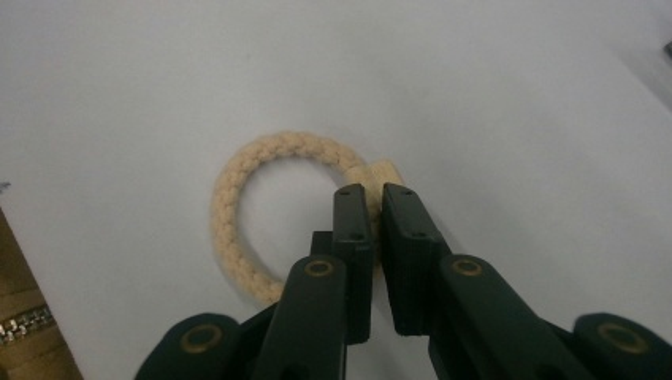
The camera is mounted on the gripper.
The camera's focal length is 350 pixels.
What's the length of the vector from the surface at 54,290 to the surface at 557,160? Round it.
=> 7 inches
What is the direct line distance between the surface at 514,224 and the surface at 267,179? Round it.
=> 3 inches
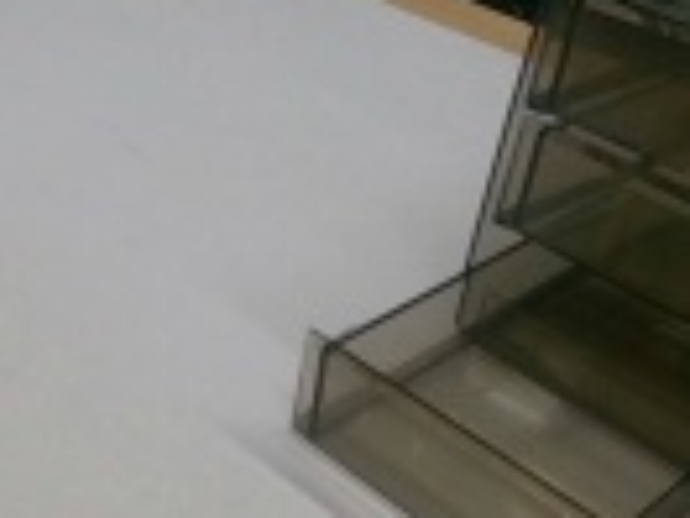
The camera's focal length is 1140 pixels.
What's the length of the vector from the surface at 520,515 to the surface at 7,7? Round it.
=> 14 inches
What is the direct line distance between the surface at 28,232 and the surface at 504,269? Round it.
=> 6 inches
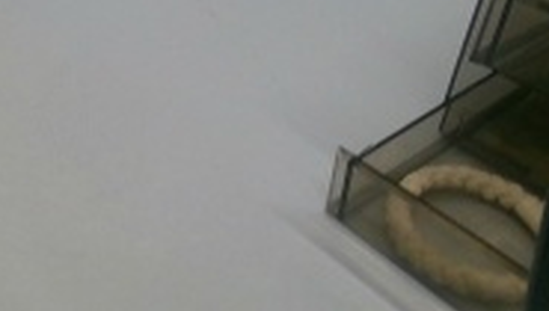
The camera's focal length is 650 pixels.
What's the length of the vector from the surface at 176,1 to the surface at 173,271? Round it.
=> 8 inches
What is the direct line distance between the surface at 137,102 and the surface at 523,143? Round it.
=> 6 inches
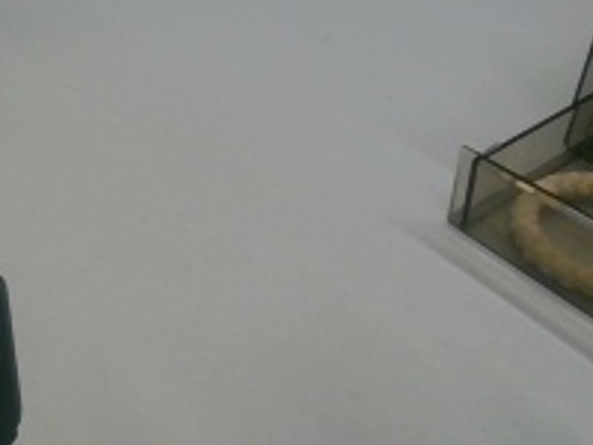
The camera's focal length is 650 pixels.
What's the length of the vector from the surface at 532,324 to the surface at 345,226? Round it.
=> 3 inches
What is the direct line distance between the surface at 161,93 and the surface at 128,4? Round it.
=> 5 inches
